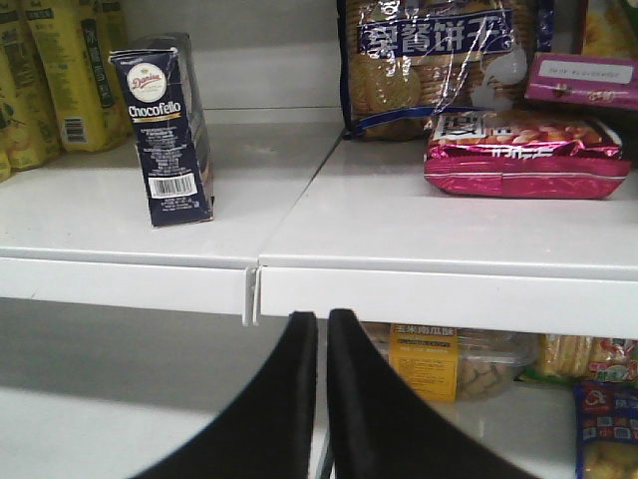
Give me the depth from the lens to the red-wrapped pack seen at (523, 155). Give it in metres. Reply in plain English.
The distance from the camera to the red-wrapped pack seen at (523, 155) is 0.314 metres.
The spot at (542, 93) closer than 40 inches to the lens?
Yes
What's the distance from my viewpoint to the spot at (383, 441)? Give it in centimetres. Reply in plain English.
From where the picture was taken, the spot at (383, 441) is about 6.6 centimetres away.
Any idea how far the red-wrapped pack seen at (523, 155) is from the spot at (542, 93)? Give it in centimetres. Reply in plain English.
From the red-wrapped pack seen at (523, 155) to the spot at (542, 93) it is 8.6 centimetres.
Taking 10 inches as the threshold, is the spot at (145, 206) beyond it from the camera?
Yes
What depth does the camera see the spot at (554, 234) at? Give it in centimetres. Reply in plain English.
The estimated depth of the spot at (554, 234) from the camera is 28.2 centimetres.
